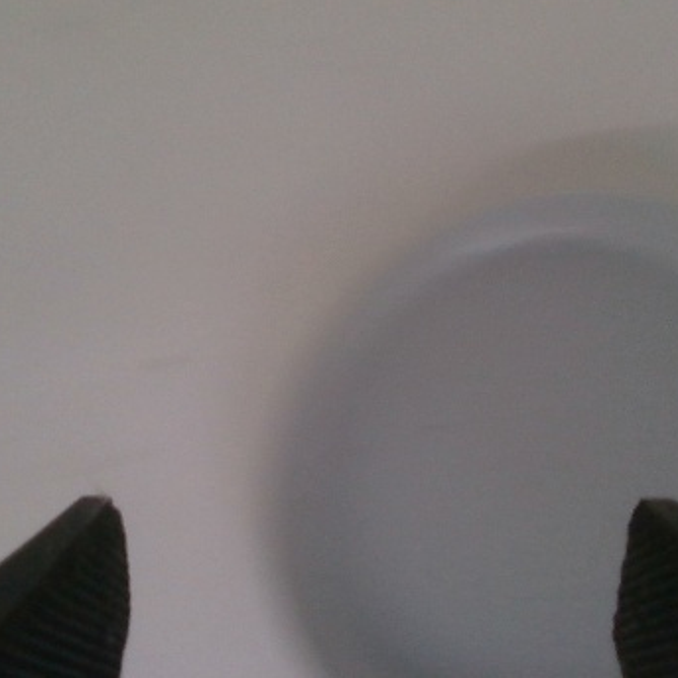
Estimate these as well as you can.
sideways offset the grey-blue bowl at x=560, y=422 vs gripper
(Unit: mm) Right by 71 millimeters
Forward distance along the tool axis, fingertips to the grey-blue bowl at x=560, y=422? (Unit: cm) 16.8 centimeters
